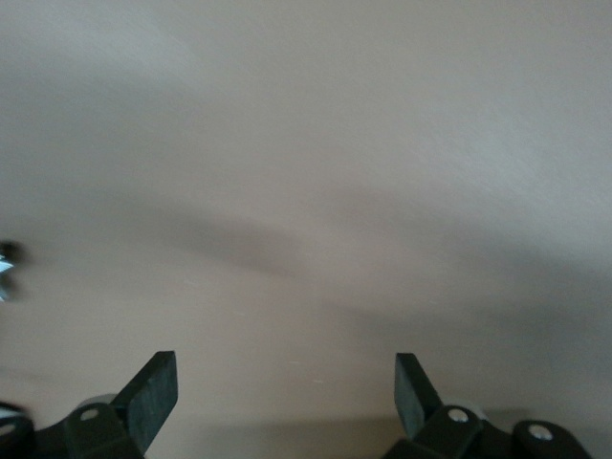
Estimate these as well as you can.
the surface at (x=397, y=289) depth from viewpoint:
0.275 m.
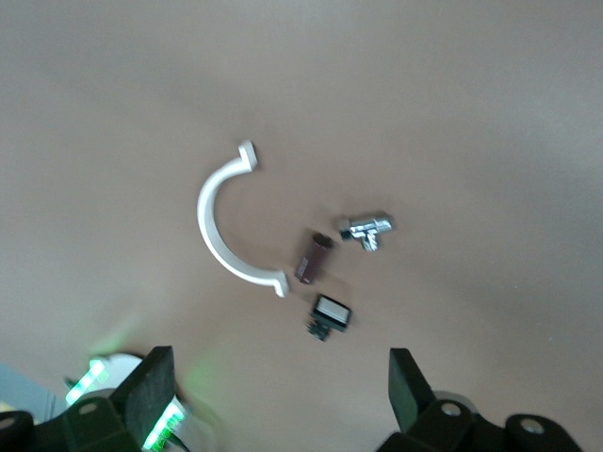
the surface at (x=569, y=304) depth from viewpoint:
0.418 m.
